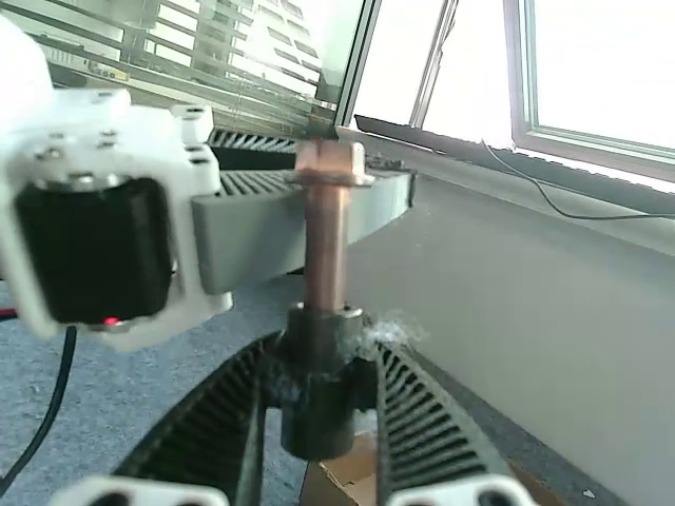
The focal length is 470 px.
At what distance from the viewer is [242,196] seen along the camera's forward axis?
0.109m

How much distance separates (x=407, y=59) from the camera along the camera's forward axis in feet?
2.620

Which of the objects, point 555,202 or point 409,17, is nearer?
point 555,202

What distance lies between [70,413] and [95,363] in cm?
8.2

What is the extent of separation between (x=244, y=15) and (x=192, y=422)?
675mm

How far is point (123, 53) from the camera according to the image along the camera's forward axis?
582mm

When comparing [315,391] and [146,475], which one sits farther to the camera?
[315,391]

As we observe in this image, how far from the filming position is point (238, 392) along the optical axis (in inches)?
3.93

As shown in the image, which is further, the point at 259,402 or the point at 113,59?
the point at 113,59

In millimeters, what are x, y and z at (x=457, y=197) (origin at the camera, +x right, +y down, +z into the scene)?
(139, -72, 615)

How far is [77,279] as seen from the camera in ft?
0.342

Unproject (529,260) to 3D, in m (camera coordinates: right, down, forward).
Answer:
(0.204, 0.009, 0.538)

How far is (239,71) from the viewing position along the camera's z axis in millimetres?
673

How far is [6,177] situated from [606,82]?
960 millimetres

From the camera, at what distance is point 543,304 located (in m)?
0.527

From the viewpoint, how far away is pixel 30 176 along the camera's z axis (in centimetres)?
9.7

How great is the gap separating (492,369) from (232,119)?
0.493 m

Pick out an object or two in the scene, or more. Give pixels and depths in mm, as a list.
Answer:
- sleeve (322, 401): 105 mm
- bolt (329, 242): 107 mm
